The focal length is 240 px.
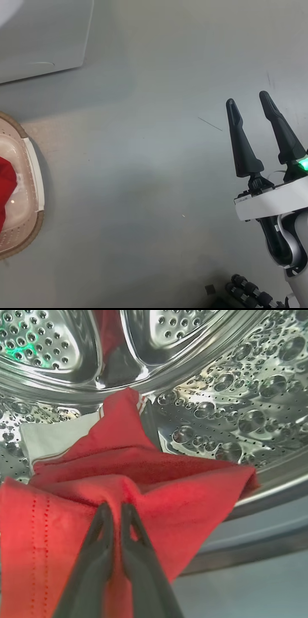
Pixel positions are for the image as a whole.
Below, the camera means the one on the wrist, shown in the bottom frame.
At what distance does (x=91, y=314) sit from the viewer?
28.4cm

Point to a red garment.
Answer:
[191, 488]

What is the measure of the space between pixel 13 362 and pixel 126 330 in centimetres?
15.3

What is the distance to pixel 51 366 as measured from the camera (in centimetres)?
31.6

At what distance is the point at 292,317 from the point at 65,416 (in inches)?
11.15

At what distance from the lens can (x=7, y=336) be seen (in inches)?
11.10

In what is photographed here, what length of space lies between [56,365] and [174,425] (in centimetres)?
17.8

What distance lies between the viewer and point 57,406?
0.328 m

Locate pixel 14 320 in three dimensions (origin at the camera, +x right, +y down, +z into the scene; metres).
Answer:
(-0.164, -0.173, 0.272)

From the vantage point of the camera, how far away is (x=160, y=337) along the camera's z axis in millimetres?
320

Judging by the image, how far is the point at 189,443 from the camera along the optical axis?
0.295 meters

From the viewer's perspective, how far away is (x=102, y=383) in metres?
0.345

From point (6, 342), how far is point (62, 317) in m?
0.080

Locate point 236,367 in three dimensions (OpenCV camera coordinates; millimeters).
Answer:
(94, -111, 305)

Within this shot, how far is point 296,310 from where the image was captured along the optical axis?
27.9 centimetres
